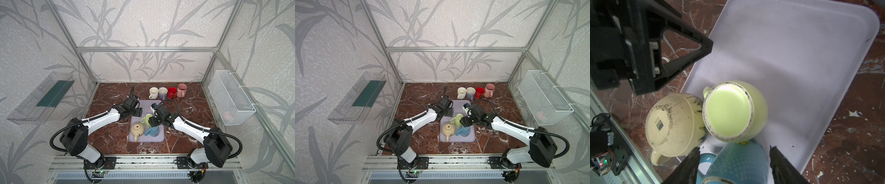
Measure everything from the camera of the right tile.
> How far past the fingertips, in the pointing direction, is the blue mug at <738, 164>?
Approx. 0.3in.
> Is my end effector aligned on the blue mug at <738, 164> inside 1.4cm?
no
